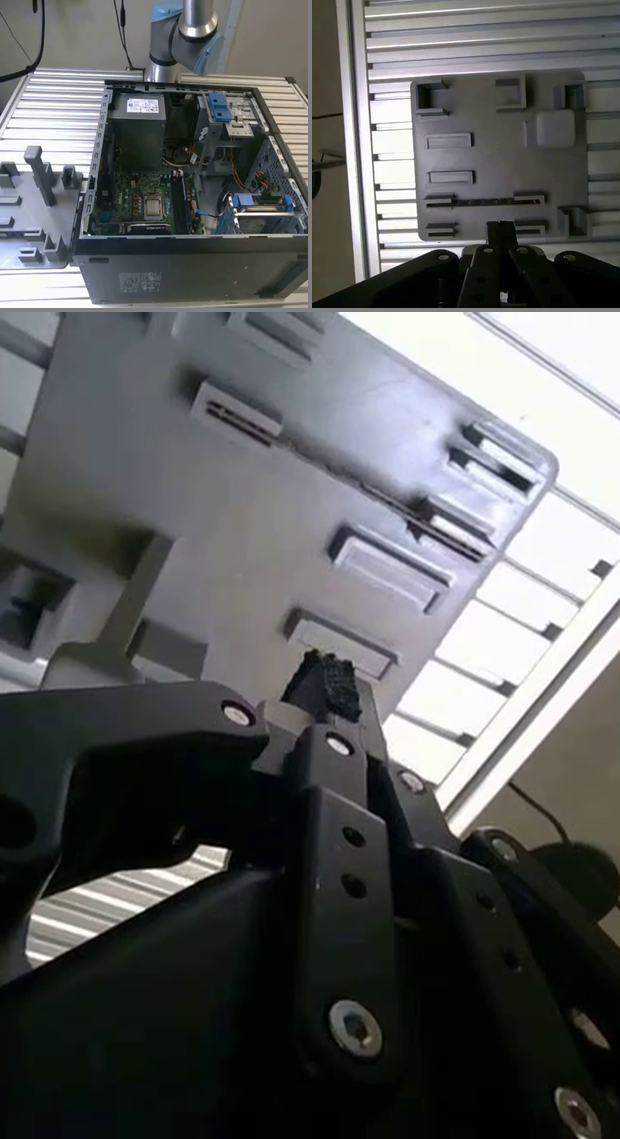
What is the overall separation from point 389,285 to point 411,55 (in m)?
0.320

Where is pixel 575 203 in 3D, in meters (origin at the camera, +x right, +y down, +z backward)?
(0.137, 0.062, -0.340)

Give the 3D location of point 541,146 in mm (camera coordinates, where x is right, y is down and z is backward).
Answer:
(58, -6, -210)

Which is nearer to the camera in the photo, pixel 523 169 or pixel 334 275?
pixel 523 169

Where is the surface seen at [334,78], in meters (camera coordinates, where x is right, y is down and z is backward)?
(-0.542, -0.309, -1.160)

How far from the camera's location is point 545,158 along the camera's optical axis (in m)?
0.340

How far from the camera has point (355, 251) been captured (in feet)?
1.224

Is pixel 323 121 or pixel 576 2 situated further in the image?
pixel 323 121

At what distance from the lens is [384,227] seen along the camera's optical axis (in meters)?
0.371

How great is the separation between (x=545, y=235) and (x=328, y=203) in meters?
1.086

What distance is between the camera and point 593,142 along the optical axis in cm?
34.0

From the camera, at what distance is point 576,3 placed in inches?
13.16

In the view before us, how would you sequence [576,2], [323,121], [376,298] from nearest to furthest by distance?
[376,298] < [576,2] < [323,121]

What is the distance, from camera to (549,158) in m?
0.340

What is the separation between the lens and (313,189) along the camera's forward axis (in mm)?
1173

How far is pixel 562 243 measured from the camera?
348 millimetres

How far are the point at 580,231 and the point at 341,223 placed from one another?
3.626ft

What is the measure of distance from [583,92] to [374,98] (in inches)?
10.18

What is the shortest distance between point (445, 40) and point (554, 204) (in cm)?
24.8

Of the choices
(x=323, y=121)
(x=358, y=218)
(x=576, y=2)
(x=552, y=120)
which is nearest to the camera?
(x=552, y=120)

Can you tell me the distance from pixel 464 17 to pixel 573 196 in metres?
0.263

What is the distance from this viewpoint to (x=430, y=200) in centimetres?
33.3
